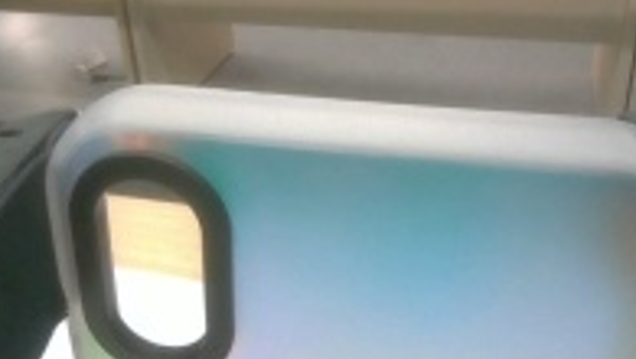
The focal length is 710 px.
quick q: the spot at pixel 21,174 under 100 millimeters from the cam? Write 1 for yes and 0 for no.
1

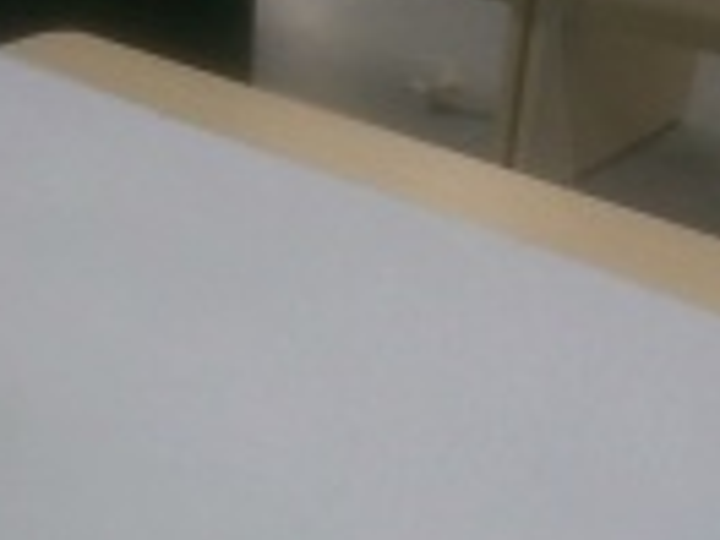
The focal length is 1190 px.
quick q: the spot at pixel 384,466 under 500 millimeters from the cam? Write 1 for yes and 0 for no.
1

